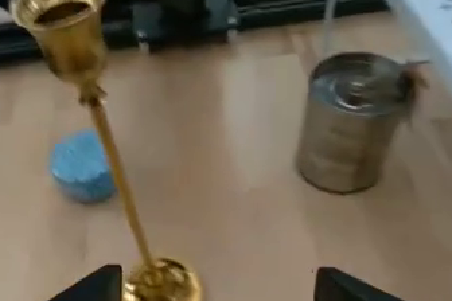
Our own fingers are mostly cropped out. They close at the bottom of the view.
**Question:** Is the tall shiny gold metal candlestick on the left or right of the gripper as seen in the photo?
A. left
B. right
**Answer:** A

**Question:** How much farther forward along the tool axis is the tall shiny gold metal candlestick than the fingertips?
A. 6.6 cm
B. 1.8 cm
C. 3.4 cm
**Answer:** A

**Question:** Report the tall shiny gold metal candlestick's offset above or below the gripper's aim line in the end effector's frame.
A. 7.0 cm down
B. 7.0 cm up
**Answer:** B

